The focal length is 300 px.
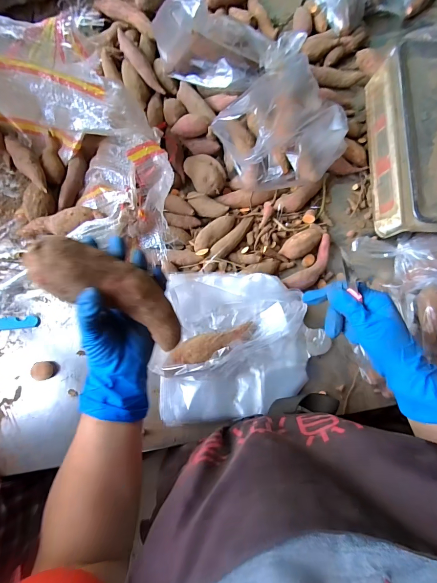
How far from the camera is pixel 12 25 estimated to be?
16.76 inches

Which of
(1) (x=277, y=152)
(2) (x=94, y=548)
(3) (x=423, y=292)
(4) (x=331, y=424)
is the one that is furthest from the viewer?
(1) (x=277, y=152)

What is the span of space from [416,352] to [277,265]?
26.7cm

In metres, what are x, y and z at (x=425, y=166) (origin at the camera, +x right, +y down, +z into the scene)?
(0.329, -0.200, 0.485)

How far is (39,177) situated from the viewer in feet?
1.708

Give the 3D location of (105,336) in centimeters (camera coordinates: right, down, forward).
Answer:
(-10.9, 4.3, 29.3)

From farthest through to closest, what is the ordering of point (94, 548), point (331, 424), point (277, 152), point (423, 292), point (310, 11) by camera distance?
point (310, 11) → point (277, 152) → point (423, 292) → point (331, 424) → point (94, 548)

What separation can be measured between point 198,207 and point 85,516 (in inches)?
17.55

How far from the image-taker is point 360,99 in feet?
2.086

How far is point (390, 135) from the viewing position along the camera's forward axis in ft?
1.727

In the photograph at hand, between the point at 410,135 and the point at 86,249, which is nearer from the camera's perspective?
the point at 86,249

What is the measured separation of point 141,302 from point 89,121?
0.332 meters

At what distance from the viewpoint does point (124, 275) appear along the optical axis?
0.944 feet

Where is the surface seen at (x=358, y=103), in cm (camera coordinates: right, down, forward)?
(29.2, -39.0, 63.5)

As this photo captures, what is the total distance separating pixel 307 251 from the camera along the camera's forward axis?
0.535 metres

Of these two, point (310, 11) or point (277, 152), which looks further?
point (310, 11)

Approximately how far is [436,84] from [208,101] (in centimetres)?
39.3

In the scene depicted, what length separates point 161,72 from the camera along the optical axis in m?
0.589

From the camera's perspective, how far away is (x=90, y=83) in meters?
0.445

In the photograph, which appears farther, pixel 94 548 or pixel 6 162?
pixel 6 162

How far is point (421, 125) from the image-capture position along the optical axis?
49.9 cm

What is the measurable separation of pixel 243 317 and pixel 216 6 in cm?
64.2

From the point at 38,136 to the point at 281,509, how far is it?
69.1cm
